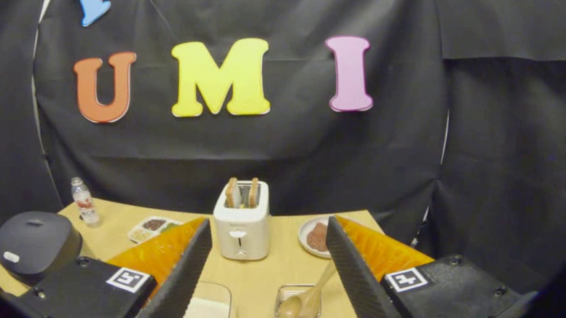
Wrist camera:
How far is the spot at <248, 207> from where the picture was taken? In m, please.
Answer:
About 0.605 meters
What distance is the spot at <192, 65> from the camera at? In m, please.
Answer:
About 0.780 meters
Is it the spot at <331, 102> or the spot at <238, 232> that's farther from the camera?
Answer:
The spot at <331, 102>
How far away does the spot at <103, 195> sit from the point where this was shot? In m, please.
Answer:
About 0.858 meters
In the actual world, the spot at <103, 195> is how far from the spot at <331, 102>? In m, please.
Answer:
About 1.112 meters
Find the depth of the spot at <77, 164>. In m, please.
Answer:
About 0.791 meters
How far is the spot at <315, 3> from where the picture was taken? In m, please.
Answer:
About 0.761 meters
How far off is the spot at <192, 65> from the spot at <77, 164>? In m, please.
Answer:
About 0.768 meters
